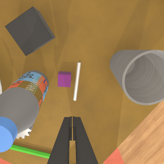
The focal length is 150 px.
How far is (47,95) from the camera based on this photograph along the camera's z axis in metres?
0.29

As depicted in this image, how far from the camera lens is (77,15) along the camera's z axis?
0.836 feet

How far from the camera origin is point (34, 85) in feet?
0.69

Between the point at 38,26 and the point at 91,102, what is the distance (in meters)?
0.17

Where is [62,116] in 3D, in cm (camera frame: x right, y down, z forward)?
(-4.0, 6.9, 30.7)

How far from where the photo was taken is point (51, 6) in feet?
0.81

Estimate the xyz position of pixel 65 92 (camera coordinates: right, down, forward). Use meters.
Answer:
(-0.032, 0.021, 0.293)

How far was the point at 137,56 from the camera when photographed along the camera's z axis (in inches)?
6.94

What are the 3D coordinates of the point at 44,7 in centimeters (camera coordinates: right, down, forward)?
(-6.1, -11.8, 24.8)

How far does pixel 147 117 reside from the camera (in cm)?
74.1

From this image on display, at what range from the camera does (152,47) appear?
0.28m

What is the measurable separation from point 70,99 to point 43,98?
83 mm

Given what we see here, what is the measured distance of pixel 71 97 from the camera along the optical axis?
0.973 feet

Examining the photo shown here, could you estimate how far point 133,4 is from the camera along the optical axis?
0.26m
